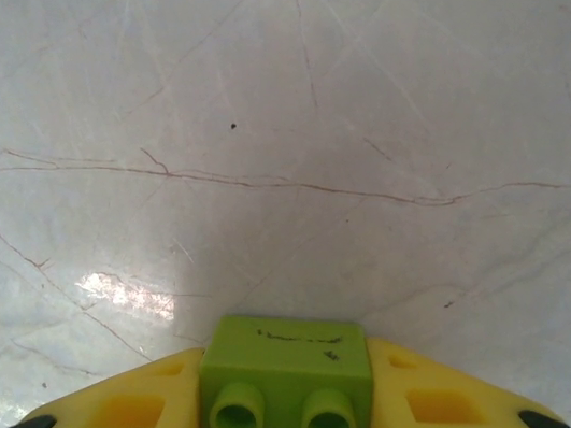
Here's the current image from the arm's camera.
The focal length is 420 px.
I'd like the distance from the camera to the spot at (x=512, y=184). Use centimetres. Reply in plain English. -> Seen from the camera, the spot at (x=512, y=184) lies at a depth of 8.6 centimetres.
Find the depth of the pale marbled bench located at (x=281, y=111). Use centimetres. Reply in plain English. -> From where the picture was taken, the pale marbled bench located at (x=281, y=111) is about 8.6 centimetres away.
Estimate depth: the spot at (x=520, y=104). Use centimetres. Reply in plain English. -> The spot at (x=520, y=104) has a depth from the camera of 8.2 centimetres.
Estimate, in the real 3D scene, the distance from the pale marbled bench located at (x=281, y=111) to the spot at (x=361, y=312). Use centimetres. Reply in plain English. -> Measured point to point, the pale marbled bench located at (x=281, y=111) and the spot at (x=361, y=312) are 4.7 centimetres apart.
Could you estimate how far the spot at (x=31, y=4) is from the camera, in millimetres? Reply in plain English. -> In camera coordinates, the spot at (x=31, y=4) has a depth of 84 millimetres.
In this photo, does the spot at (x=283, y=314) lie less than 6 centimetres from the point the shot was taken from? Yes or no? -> No.
